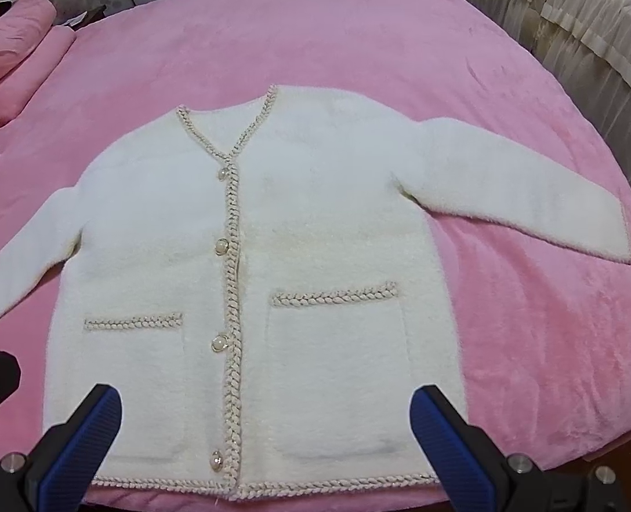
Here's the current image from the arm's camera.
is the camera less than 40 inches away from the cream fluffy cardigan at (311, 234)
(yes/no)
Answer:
yes
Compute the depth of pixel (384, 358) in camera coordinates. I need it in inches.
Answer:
14.1
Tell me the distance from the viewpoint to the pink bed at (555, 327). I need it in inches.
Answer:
14.9
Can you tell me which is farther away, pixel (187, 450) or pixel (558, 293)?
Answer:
pixel (558, 293)
